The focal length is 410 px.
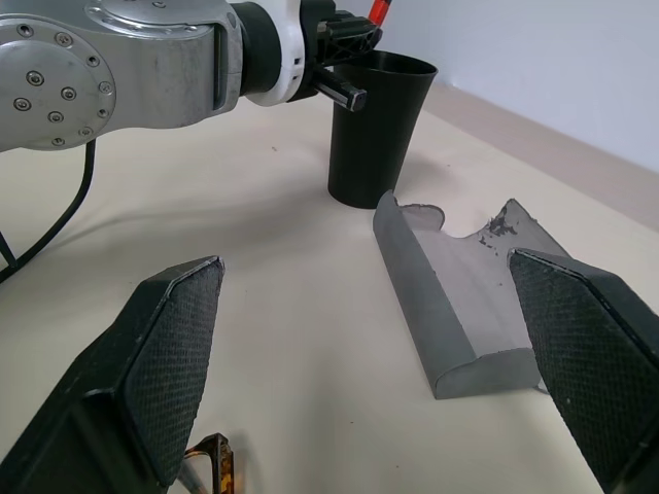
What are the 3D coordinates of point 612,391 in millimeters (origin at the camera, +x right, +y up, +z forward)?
(46, -23, 65)

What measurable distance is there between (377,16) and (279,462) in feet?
1.02

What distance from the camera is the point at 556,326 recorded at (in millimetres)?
82

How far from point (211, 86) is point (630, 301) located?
194mm

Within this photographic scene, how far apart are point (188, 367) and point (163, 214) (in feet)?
0.83

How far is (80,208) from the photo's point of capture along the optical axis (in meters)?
0.30

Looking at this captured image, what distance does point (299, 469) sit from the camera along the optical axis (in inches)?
6.53

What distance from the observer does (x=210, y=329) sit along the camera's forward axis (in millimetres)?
92

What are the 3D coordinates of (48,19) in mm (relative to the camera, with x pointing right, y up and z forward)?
(-100, 83, 146)

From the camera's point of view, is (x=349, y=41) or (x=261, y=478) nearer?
(x=261, y=478)

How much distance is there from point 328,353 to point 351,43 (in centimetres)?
18.7

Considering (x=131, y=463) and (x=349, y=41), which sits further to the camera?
(x=349, y=41)

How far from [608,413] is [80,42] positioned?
19.6 centimetres

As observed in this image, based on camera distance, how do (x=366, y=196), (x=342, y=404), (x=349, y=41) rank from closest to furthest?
1. (x=342, y=404)
2. (x=349, y=41)
3. (x=366, y=196)

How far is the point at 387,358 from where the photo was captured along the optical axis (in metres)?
0.22

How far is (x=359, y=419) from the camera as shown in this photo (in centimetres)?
18.8

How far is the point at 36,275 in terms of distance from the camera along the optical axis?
0.24 metres

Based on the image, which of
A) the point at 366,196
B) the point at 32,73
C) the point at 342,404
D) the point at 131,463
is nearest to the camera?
the point at 131,463

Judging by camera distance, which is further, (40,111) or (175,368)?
(40,111)

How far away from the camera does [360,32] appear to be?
0.25 meters

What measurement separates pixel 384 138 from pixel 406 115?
2.3 centimetres

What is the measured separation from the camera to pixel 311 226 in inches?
12.66

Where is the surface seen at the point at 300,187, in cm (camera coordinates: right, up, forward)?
(-2.3, 5.4, 37.4)
